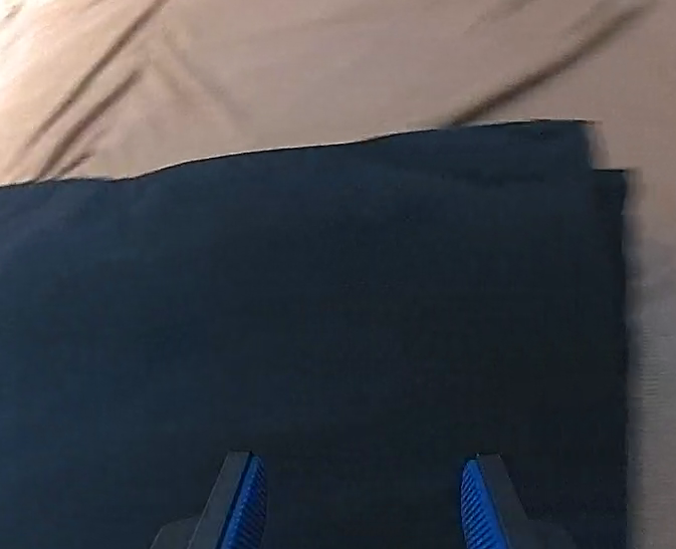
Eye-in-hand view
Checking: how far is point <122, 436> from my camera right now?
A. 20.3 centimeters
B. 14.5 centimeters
A
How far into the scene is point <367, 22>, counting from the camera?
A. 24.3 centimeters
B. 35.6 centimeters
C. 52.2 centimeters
B
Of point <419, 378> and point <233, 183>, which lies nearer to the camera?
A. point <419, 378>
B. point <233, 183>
A
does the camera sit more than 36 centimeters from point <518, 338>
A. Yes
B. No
B
